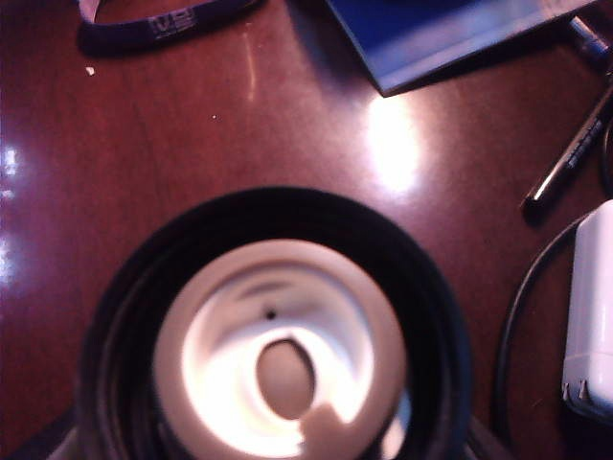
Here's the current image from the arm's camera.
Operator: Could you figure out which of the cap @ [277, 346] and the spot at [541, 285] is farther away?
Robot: The spot at [541, 285] is the more distant one.
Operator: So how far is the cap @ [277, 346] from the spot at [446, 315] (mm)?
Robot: 29mm
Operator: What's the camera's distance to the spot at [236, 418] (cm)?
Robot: It's roughly 6.6cm from the lens.
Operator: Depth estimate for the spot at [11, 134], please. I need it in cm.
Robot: Roughly 23.4cm from the viewpoint.
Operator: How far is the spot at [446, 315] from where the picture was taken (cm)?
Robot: The spot at [446, 315] sits about 7.3cm away.
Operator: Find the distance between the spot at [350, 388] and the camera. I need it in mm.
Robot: 69mm from the camera.
